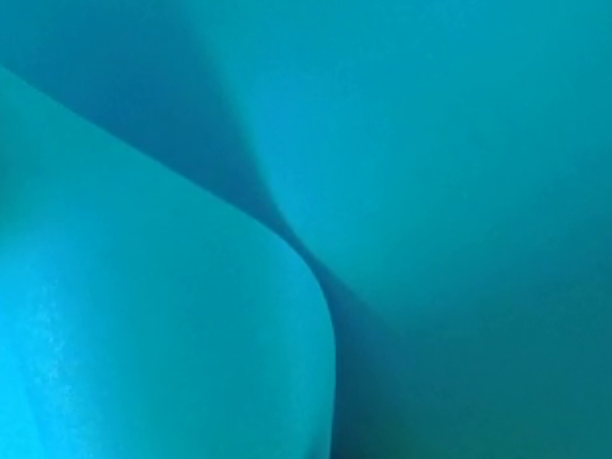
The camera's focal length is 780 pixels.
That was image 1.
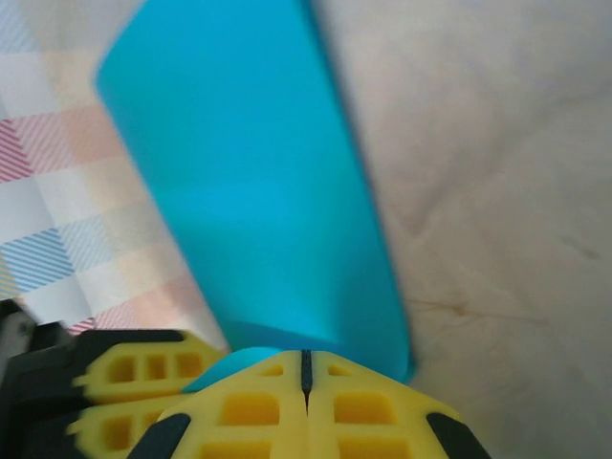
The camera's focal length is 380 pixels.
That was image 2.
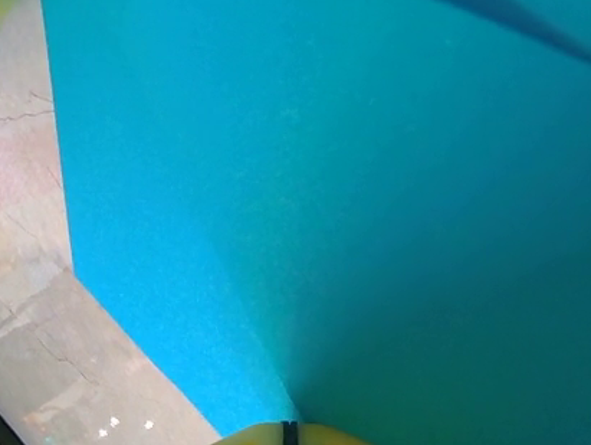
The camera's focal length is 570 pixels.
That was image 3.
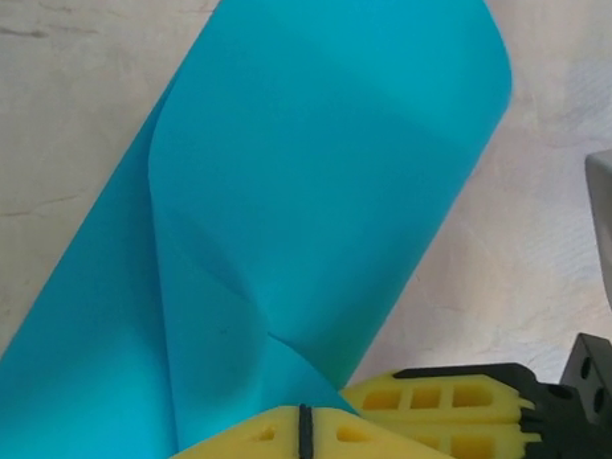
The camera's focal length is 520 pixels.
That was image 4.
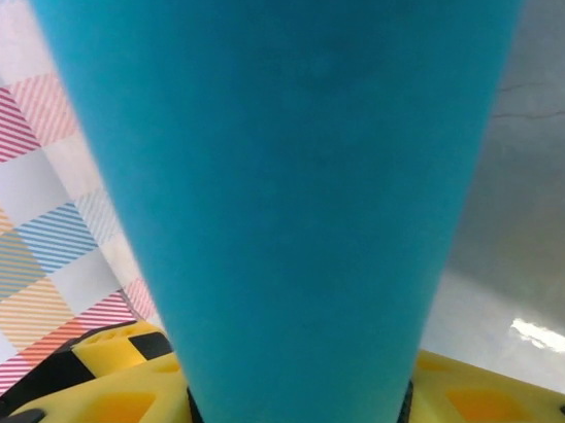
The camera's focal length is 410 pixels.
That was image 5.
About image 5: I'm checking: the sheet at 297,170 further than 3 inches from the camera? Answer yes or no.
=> No
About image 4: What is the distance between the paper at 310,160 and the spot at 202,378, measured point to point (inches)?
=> 2.2 inches
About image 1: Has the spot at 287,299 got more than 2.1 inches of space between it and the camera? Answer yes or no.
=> Yes
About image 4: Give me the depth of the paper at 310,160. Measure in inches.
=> 4.9 inches
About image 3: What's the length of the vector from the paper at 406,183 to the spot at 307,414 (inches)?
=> 1.8 inches
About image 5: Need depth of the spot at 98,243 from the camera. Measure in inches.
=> 22.1 inches
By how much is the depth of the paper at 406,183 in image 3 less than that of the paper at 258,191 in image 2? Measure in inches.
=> 1.5 inches
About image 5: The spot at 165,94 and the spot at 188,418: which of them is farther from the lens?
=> The spot at 188,418
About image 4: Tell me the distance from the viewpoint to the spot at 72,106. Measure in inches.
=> 3.3 inches
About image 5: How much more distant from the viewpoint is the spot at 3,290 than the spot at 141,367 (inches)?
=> 19.4 inches
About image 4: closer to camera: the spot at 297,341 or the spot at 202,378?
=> The spot at 202,378
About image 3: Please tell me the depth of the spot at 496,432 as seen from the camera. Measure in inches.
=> 2.5 inches
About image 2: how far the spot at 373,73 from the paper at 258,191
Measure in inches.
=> 1.7 inches
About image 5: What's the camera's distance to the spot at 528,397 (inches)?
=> 2.5 inches
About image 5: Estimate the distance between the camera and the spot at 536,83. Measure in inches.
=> 2.6 inches
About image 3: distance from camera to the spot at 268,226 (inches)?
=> 2.9 inches
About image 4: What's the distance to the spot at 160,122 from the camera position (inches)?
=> 3.7 inches
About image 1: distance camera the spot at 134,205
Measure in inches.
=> 3.6 inches
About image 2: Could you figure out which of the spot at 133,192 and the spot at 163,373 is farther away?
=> The spot at 133,192
